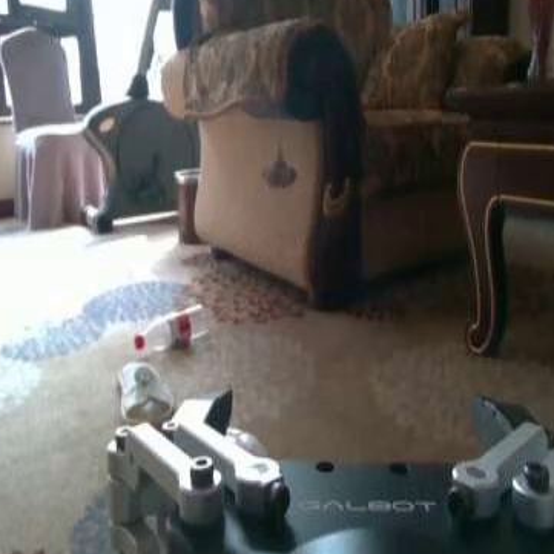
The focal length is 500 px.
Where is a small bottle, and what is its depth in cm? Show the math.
Position in the image: (174, 330)
Edges: (133, 344), (207, 321)
Span in the image = sqrt((207 - 133)^2 + (344 - 321)^2) = 77 px
Actual span ≈ 22.8 cm
Depth = focal length * actual span / span in the image = 500 * 22.8 / 77 = 148.1 cm
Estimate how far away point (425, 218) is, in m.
1.80
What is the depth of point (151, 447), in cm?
14.2
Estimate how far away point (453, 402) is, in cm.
107.4
